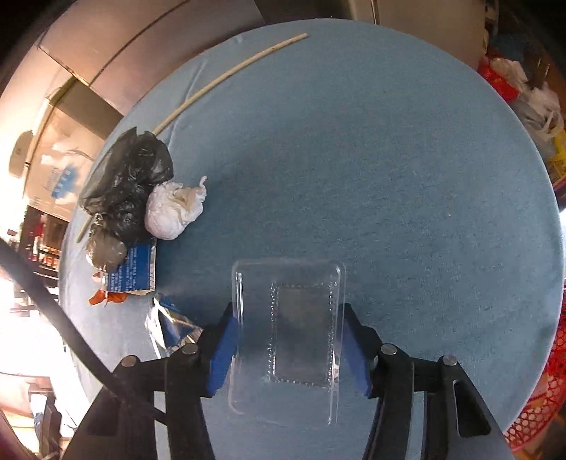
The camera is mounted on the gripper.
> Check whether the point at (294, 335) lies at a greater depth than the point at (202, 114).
Nope
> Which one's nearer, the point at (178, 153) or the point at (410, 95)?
The point at (410, 95) is closer.
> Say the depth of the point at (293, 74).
Maybe 20.0 centimetres.
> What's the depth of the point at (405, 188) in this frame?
Roughly 13.5 centimetres.
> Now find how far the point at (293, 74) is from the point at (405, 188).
Approximately 19.4 centimetres.
